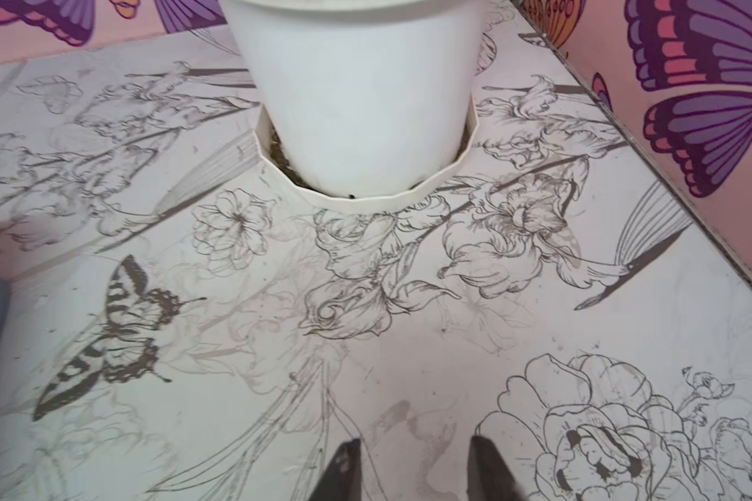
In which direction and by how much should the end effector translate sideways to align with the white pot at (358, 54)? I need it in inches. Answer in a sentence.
I need to move sideways to line up with the white pot at (358, 54), and the move is 1.0 in to the left.

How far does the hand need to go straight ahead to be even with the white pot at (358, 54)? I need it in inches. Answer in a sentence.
Only counting the approach direction, the white pot at (358, 54) is forward of the fingertip plane by 4.6 in.

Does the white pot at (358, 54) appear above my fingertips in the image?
Yes.

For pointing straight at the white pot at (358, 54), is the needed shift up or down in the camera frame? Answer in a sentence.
The gripper, to aim squarely at the white pot at (358, 54), must move in the image up.

